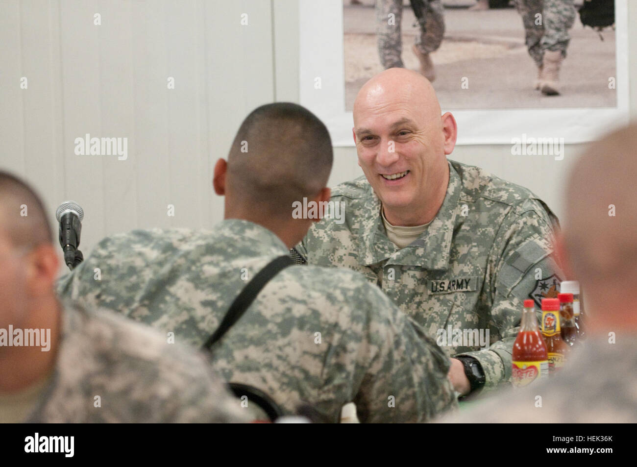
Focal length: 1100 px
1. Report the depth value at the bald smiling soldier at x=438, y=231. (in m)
The bald smiling soldier at x=438, y=231 sits about 2.00 m away.
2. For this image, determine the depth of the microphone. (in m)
Roughly 1.88 m.
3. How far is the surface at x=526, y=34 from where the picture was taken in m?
I'd estimate 2.47 m.
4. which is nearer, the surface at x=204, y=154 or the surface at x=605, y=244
The surface at x=605, y=244, by the look of it.
